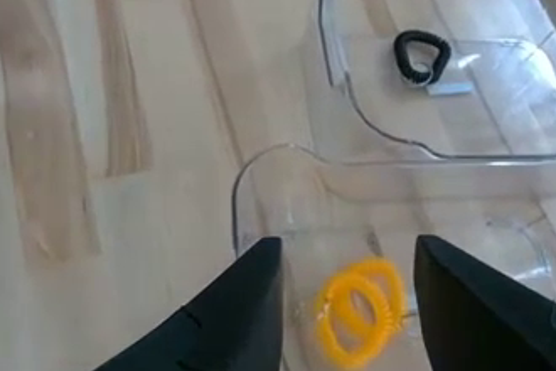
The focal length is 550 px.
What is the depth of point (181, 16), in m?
0.421
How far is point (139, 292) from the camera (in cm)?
32.8
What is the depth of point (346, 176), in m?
0.394
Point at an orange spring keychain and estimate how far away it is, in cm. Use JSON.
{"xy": [368, 279], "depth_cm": 34.8}
